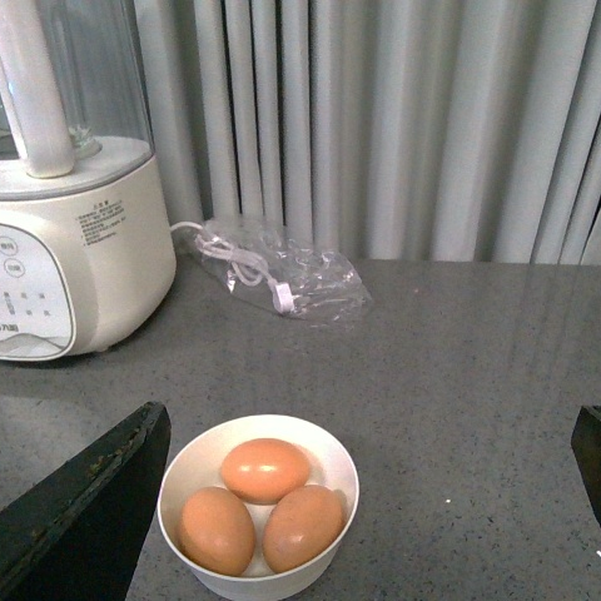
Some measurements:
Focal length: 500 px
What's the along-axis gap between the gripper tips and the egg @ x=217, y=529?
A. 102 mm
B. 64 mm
A
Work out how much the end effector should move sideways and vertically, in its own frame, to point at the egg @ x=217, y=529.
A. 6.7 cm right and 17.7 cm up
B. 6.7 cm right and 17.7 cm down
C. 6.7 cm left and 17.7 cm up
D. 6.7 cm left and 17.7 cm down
D
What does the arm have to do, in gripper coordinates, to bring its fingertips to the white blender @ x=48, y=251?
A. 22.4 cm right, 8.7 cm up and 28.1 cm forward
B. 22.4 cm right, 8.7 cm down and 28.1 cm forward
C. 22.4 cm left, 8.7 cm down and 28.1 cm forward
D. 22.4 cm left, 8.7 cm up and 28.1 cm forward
C
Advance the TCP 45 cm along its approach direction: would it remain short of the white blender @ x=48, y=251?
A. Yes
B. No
B
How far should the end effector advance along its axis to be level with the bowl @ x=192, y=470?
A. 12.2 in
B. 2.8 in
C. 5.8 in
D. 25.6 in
C
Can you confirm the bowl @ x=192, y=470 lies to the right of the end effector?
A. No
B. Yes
A
